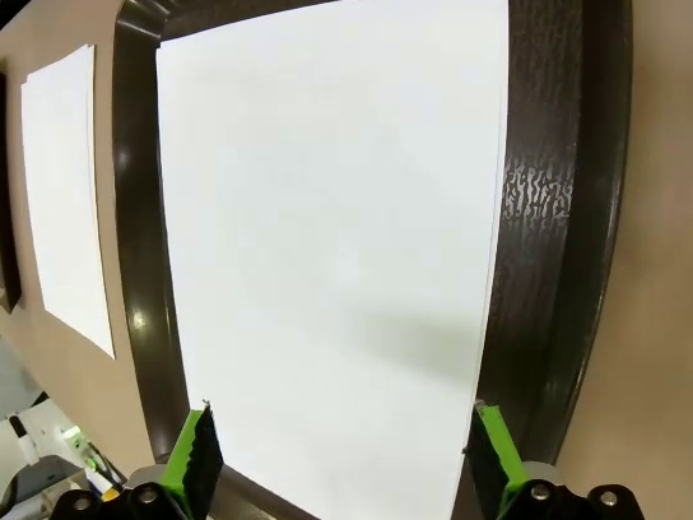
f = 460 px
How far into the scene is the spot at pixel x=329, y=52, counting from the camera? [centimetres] Looks like 19.1 centimetres.
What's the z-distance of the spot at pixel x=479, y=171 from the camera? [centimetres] Somewhere near 16.6 centimetres.
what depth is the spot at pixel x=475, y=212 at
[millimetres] It's 170 millimetres away.
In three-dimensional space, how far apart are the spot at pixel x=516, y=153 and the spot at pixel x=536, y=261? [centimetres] Looks like 4.0 centimetres.
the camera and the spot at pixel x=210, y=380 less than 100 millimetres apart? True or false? false
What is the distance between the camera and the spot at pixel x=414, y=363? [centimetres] Depth: 20.0 centimetres.
